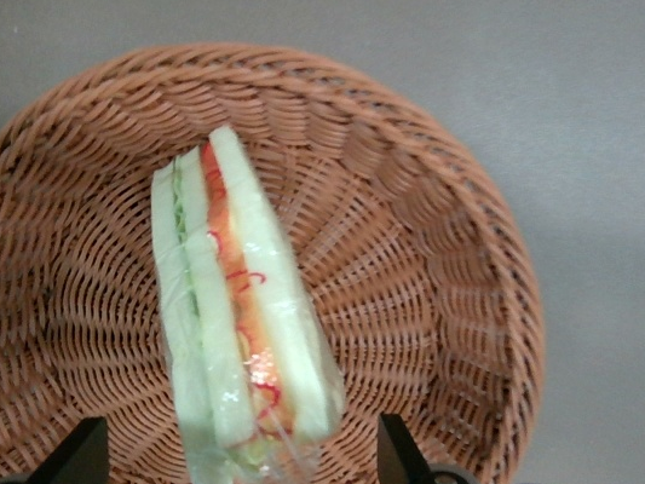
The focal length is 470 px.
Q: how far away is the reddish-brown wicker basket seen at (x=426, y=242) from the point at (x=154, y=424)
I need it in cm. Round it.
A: 19 cm
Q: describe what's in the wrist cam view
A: A plastic-wrapped sandwich with white bread sits in a brown wicker basket on a grey surface, with dark gripper tips at the bottom edge.
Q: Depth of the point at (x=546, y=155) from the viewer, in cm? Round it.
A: 25 cm
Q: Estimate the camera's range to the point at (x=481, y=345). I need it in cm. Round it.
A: 23 cm
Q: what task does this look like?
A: picking or placing a sandwich at a basket
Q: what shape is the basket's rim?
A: The rim is round.
